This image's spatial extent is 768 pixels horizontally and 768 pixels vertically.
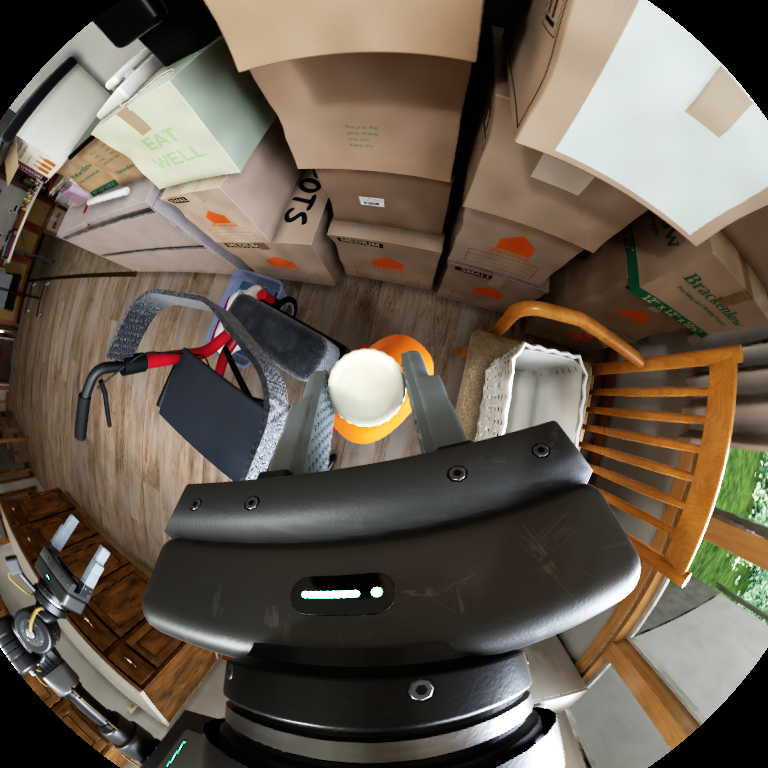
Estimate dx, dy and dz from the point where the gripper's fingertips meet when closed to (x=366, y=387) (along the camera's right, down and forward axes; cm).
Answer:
(0.1, 0.6, -1.7)

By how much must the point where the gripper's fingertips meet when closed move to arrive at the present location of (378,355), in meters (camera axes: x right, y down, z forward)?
(0.006, -0.010, -0.017)

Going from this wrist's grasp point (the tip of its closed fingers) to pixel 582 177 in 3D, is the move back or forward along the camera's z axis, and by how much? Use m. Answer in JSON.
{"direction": "forward", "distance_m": 0.129}

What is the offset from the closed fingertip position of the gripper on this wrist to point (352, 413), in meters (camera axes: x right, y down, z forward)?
(-0.006, 0.018, -0.017)

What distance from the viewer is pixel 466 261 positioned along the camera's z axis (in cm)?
80.7

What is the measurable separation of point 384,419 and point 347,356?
3.5cm

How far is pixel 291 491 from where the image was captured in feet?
0.206

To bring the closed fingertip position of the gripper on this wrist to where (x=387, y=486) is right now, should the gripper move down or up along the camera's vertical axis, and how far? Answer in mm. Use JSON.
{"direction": "down", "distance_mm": 27}

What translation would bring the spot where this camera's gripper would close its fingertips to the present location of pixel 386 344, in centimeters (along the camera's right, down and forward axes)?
(1.1, -2.4, 4.6)

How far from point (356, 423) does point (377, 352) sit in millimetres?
36

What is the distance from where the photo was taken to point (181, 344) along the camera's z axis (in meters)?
1.253

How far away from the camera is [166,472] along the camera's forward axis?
1.248m

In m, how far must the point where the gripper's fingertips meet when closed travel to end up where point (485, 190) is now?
0.483

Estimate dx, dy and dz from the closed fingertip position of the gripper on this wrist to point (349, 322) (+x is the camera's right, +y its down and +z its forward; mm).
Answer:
(-140, -262, 1038)

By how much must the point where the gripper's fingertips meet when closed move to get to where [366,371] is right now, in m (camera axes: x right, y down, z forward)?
(0.001, -0.002, -0.017)

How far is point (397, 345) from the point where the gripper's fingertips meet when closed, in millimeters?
53

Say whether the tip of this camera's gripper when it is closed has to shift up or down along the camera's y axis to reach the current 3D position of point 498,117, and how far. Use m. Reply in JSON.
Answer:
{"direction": "up", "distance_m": 0.365}

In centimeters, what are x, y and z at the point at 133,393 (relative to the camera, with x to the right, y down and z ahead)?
(-158.5, 6.0, 127.9)

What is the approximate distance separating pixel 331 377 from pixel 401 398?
0.036 meters

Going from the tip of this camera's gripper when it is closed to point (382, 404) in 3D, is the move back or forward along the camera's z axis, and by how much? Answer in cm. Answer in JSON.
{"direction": "back", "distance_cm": 1.8}
